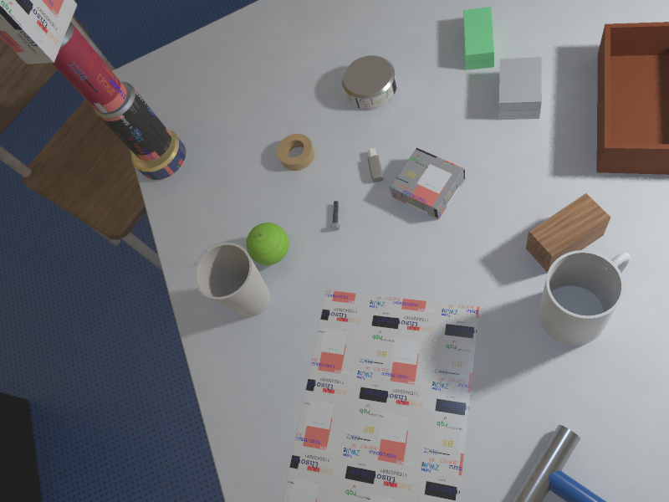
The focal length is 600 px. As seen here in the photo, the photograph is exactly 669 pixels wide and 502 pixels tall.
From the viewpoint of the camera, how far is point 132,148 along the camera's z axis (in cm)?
93.0

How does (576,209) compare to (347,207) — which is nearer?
(576,209)

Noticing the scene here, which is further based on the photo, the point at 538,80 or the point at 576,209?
the point at 538,80

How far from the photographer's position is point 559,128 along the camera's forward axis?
2.822ft

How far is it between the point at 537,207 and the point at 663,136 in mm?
197

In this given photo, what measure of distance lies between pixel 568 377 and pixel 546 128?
362mm

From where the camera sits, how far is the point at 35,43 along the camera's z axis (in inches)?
27.34

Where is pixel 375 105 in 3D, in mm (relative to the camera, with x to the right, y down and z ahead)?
(64, -228, 938)

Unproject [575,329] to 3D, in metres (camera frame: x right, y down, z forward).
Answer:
(0.274, 0.089, 0.677)

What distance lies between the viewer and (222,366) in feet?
2.715

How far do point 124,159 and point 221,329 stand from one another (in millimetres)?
933

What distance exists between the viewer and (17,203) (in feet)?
7.411

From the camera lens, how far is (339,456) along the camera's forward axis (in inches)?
29.25

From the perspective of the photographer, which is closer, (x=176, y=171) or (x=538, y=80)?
(x=538, y=80)

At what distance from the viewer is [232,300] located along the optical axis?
0.762m

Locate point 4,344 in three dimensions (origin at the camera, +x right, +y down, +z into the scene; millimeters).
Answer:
(-1112, 314, 2012)

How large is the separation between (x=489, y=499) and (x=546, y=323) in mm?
217

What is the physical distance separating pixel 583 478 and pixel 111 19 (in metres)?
2.592

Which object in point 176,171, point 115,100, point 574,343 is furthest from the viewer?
point 176,171

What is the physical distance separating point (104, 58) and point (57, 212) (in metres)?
0.734

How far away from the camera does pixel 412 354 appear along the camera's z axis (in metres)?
0.774

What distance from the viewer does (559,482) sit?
2.147 feet

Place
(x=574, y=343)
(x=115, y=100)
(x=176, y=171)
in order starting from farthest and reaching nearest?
1. (x=176, y=171)
2. (x=115, y=100)
3. (x=574, y=343)
